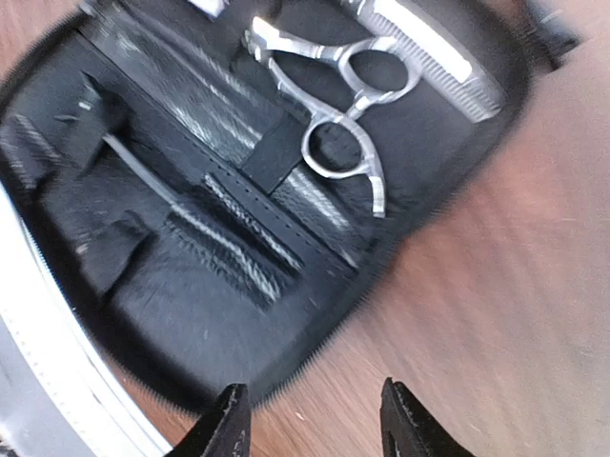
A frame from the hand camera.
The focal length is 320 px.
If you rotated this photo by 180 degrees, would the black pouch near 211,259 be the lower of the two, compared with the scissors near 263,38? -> no
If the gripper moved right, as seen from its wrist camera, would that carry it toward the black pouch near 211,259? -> no
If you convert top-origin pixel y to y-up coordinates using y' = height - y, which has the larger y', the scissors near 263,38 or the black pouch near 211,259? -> the scissors
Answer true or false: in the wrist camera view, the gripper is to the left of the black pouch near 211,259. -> false
